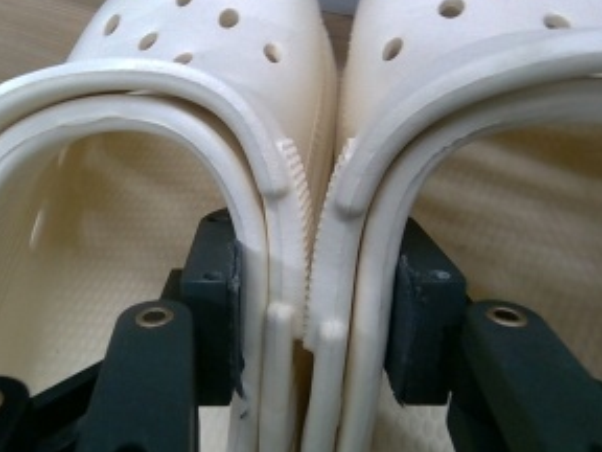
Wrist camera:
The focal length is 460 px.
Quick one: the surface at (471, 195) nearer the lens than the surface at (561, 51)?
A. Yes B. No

B. No

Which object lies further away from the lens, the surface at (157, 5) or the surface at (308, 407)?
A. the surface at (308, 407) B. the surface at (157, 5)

B. the surface at (157, 5)

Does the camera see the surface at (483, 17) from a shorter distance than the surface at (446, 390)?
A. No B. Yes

A. No

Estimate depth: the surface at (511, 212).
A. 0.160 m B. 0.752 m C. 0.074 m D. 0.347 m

A. 0.160 m

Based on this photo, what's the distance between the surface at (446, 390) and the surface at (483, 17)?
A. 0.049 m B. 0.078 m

B. 0.078 m

